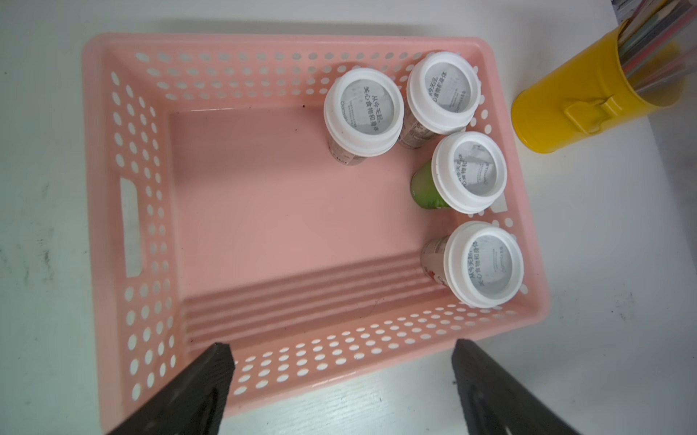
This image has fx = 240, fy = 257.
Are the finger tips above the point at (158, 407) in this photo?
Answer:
yes
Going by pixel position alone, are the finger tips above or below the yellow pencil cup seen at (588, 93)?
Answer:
below
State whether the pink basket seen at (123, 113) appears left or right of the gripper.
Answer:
left
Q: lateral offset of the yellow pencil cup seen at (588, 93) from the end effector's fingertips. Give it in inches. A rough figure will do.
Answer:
right 10
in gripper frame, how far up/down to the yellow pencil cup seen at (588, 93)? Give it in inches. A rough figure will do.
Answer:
up 3
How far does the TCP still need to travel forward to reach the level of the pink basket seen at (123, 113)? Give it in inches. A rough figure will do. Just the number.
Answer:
5
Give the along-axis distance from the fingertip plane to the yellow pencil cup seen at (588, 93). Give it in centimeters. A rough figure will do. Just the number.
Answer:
22
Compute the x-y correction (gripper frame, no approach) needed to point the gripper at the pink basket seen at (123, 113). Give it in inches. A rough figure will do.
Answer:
left 7 / up 3
